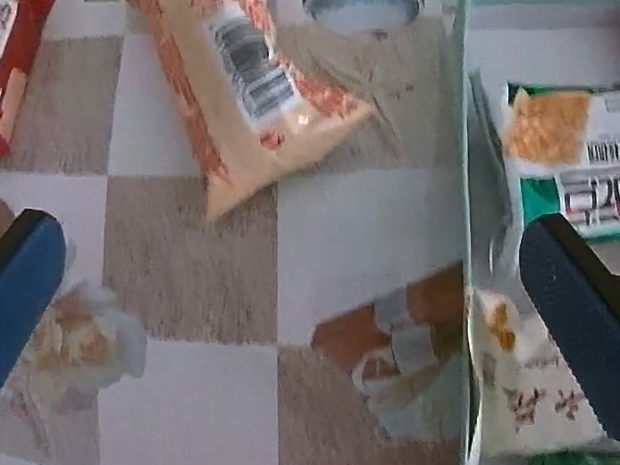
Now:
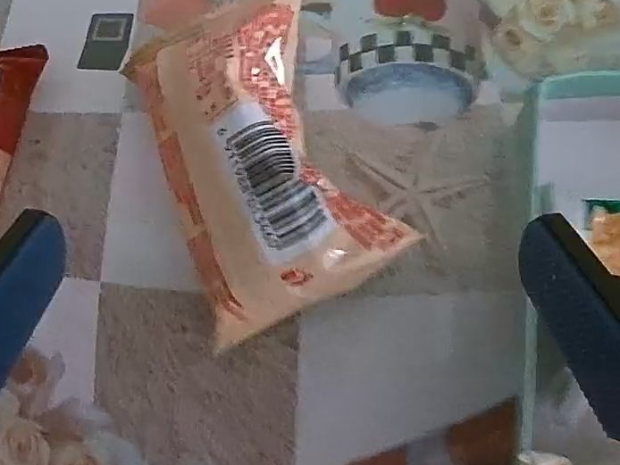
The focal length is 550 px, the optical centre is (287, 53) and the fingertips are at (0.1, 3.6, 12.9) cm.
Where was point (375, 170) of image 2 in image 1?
[337, 69]
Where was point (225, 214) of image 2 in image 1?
[214, 93]
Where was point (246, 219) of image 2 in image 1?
[232, 95]
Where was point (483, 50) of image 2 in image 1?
out of view
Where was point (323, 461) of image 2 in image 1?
[302, 320]
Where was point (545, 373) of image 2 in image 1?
[484, 227]
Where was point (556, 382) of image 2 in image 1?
[495, 234]
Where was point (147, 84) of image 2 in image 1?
[147, 3]
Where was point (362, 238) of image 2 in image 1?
[324, 110]
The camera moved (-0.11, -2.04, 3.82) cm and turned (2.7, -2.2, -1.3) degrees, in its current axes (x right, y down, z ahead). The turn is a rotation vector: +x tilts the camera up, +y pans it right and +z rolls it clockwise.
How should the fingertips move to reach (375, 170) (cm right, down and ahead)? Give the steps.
Same point in image 1: (337, 69)
Lens distortion: small
With the camera's turn undone = (337, 69) rotated by (-2.7, 2.2, 1.3) degrees = (358, 96)
Parallax in y = 96 − 170 = -74 px
Pixels from centre = 96 − 53 = 43 px
Depth = (focal length × move down − pixels from centre × move ahead) ÷ parallax = (550 × (-2.04) − 43 × 3.82) ÷ (-74) = (-1122 − 164.26) ÷ (-74) = -1286.26 ÷ (-74) = 17.4 cm
Right of the camera ≈ 2.9 cm
Down from the camera ≈ 3.8 cm
From the fingertips = (right, down, depth) − fingertips = (2.9, 3.8, 17.4) − (0.1, 3.6, 12.9) = (2.8, 0.2, 4.5) cm
Between the fingers? no
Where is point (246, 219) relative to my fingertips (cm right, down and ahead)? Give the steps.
Same point in image 1: (232, 95)
Lens distortion: small
With the camera's turn undone = (232, 95) rotated by (-2.7, 2.2, 1.3) degrees = (252, 120)
Parallax in y = 120 − 219 = -99 px
Pixels from centre = 120 − 53 = 67 px
Depth = (focal length × move down − pixels from centre × move ahead) ÷ parallax = (550 × (-2.04) − 67 × 3.82) ÷ (-99) = (-1122 − 255.94) ÷ (-99) = -1377.94 ÷ (-99) = 13.9 cm
Right of the camera = (x − centre x) × depth ÷ focal length = (246 − 287) × 13.9 ÷ 550 = -1.0 cm
Down from the camera = (y − centre y) × depth ÷ focal length = (219 − 53) × 13.9 ÷ 550 = 4.2 cm
From the fingertips = (right, down, depth) − fingertips = (-1.0, 4.2, 13.9) − (0.1, 3.6, 12.9) = (-1.1, 0.6, 1.0) cm
Between the fingers? maybe
